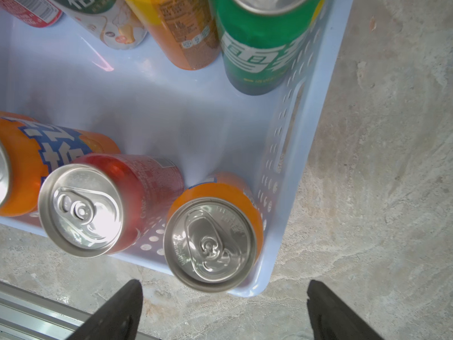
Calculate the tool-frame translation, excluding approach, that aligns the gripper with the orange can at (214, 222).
left: 1 cm, then up: 2 cm
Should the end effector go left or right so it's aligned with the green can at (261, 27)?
right
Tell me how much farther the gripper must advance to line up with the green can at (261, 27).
6 cm
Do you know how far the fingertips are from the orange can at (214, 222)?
3 cm
